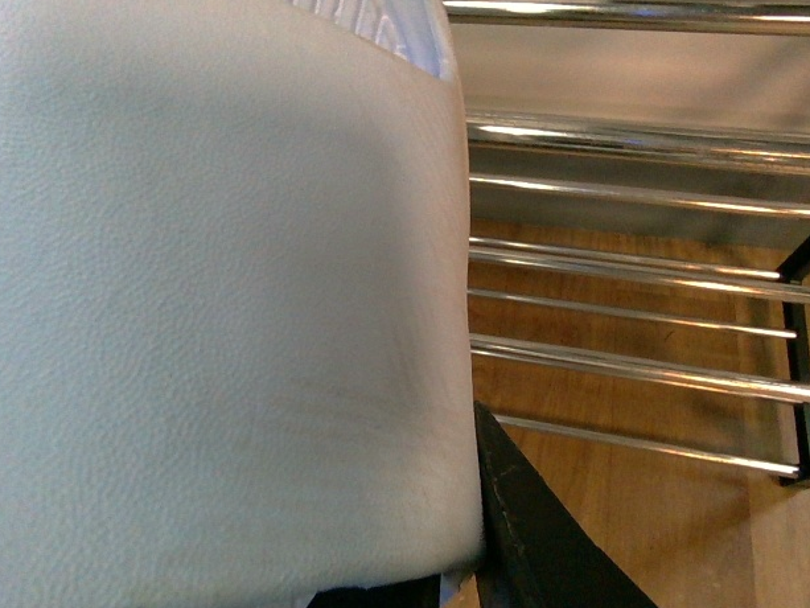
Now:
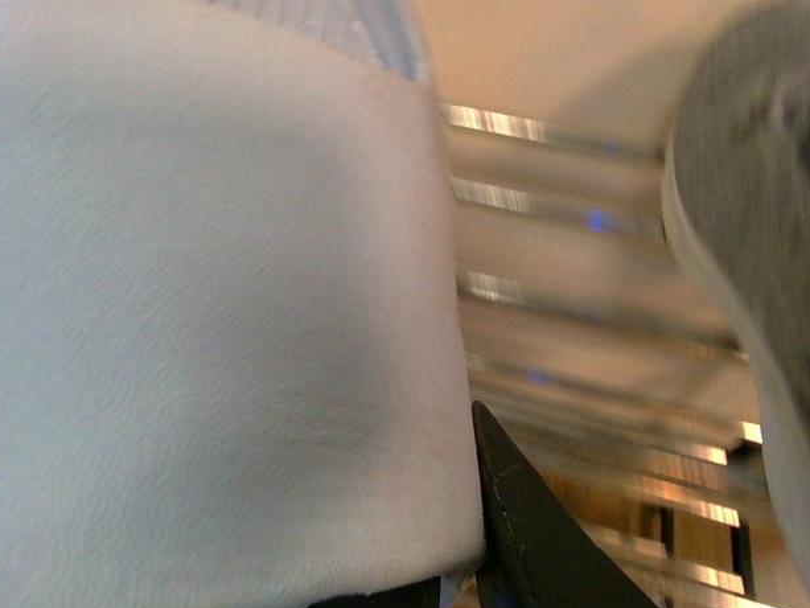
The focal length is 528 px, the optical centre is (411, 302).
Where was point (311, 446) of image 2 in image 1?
moved
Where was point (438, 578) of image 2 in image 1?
on the gripper
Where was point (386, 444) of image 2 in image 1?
moved
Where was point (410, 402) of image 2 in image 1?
moved
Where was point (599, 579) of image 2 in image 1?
on the gripper
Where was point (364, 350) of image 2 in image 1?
moved
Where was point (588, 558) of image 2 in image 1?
on the gripper
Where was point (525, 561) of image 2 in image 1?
on the gripper
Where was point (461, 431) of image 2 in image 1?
on the gripper
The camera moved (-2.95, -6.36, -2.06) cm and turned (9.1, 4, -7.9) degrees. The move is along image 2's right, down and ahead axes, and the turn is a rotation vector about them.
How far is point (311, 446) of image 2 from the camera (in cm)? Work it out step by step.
Same point in image 1: it moved, so can't triangulate
Estimated depth ≈ 6.3 cm
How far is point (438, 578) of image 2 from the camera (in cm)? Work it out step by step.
Same point in image 1: it moves with the camera, so can't triangulate
Estimated depth ≈ 6.0 cm
